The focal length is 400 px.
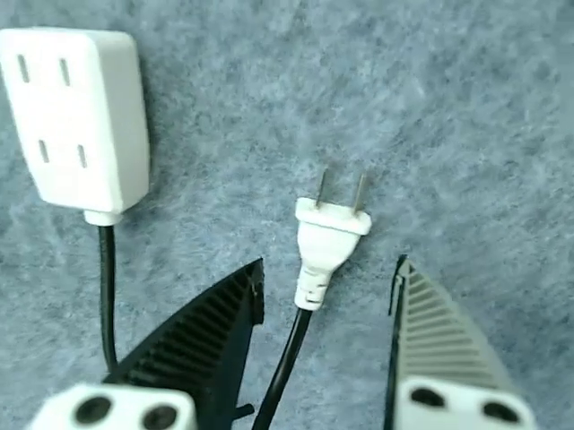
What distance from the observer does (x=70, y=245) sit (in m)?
0.155

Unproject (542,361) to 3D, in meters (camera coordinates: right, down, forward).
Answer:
(0.108, 0.062, 0.171)

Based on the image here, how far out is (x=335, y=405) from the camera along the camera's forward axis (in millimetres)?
188

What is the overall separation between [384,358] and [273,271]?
0.210 ft

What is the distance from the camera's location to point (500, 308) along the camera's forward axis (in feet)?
0.534

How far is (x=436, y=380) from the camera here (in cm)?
7.9

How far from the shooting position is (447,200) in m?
0.145

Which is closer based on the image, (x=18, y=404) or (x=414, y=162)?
(x=414, y=162)

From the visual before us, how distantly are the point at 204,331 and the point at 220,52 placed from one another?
8.3 cm

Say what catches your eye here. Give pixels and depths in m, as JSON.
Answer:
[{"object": "white two-prong plug", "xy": [331, 234], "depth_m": 0.137}, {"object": "white outlet socket", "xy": [76, 112], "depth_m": 0.111}]

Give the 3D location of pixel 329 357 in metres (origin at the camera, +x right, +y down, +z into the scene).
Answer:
(0.018, 0.062, 0.176)

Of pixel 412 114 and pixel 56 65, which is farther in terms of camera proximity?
pixel 412 114

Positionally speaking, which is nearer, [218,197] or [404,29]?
[404,29]

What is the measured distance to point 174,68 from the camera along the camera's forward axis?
12.8cm

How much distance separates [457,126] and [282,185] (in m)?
0.061

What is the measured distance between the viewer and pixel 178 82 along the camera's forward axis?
0.130 meters

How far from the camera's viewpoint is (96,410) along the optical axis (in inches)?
2.78

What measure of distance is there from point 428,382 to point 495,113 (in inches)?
3.59
